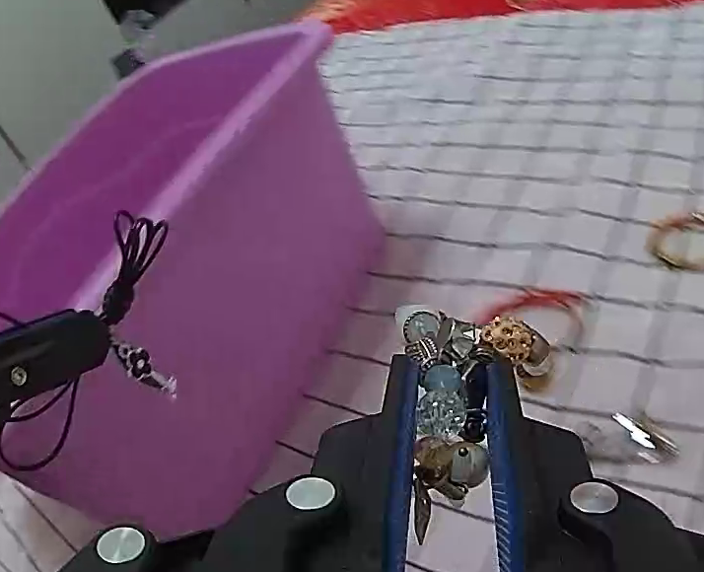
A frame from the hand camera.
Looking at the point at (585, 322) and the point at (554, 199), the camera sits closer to the point at (585, 322).
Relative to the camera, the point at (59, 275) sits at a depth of 474 mm.
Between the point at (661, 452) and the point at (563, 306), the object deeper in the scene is the point at (563, 306).
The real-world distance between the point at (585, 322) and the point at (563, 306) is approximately 20 mm.
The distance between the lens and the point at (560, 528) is 74 mm.
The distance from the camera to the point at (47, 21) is 1522 mm.
